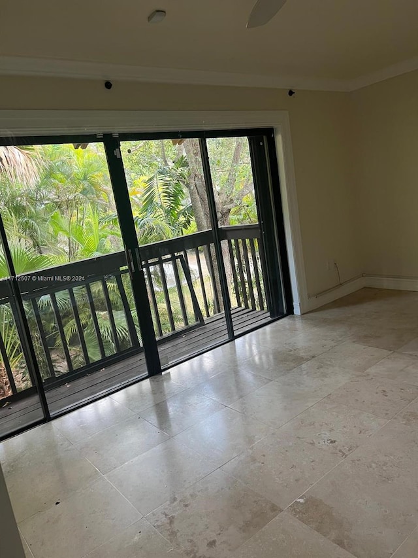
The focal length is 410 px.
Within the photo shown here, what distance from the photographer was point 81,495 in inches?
84.0

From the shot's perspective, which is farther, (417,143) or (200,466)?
(417,143)

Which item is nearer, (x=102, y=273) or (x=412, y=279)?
(x=102, y=273)

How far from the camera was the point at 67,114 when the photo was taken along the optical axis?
9.31 ft

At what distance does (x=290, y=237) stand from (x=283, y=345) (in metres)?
1.22

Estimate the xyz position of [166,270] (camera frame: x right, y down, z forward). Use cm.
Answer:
(-40, -8, 383)

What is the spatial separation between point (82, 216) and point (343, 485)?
2.46 metres

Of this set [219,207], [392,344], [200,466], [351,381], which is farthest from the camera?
[219,207]

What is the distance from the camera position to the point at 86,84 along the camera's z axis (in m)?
2.92

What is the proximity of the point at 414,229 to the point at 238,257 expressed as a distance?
6.67ft

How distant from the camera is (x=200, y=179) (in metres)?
3.84

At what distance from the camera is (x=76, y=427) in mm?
2828

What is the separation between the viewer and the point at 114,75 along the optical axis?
301 cm

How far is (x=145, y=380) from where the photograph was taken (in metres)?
3.42

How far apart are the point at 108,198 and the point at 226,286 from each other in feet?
4.65

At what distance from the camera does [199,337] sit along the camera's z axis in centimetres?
413

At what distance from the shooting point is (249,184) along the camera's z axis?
421 centimetres

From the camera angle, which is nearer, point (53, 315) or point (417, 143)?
point (53, 315)

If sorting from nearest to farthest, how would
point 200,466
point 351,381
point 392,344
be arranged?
point 200,466 → point 351,381 → point 392,344

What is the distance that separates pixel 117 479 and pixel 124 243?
1.74 metres

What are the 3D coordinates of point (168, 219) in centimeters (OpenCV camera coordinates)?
(-36, -54, 370)

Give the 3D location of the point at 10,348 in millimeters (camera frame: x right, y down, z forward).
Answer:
(-1438, 505, 2953)

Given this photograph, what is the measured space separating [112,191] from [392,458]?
259 centimetres
